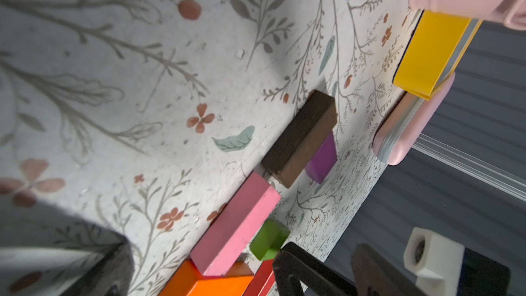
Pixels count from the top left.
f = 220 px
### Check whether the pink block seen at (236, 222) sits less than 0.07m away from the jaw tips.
yes

